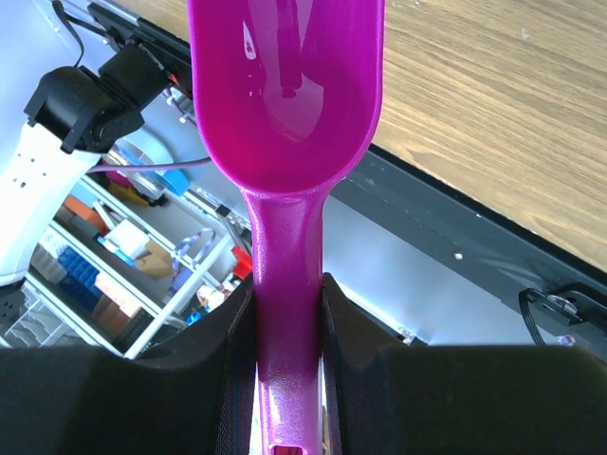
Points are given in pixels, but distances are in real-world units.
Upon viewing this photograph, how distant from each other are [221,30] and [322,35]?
0.101ft

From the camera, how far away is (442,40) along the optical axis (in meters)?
0.211

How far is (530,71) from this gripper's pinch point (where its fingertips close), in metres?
0.168

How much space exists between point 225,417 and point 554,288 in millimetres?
362

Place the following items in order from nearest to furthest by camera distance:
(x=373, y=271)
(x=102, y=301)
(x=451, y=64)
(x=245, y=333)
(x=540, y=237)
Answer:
(x=245, y=333) < (x=451, y=64) < (x=540, y=237) < (x=373, y=271) < (x=102, y=301)

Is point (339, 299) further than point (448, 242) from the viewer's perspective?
No

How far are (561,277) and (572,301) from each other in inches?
1.24

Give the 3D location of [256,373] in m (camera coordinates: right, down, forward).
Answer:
(-0.016, 0.046, 0.119)

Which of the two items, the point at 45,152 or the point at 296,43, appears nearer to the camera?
the point at 296,43

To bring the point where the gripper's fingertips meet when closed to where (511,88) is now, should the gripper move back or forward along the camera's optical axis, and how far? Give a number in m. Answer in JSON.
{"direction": "forward", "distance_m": 0.060}

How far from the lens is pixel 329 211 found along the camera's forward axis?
522mm

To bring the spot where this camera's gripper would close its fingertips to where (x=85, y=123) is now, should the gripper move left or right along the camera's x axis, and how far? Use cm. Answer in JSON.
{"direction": "left", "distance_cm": 22.3}

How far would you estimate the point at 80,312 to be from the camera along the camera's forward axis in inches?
90.98

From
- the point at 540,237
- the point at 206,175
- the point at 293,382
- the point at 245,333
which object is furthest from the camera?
the point at 206,175

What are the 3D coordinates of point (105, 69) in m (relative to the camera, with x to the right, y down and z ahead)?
(-0.227, -0.181, 0.418)

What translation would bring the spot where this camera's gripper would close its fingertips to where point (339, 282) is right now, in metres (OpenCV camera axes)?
(0.078, 0.096, 0.673)

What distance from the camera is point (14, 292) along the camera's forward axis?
0.444 meters

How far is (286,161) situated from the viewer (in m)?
0.117

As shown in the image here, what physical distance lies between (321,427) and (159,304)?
226.0cm

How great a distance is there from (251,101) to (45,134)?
378mm

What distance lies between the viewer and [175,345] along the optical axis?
3.10 inches

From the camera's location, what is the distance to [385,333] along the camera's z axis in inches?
3.46

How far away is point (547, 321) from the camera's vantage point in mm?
386

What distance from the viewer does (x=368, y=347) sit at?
0.252 feet

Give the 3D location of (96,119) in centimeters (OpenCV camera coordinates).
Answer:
(-22.3, -11.6, 39.1)

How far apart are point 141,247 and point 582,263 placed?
228.8 cm
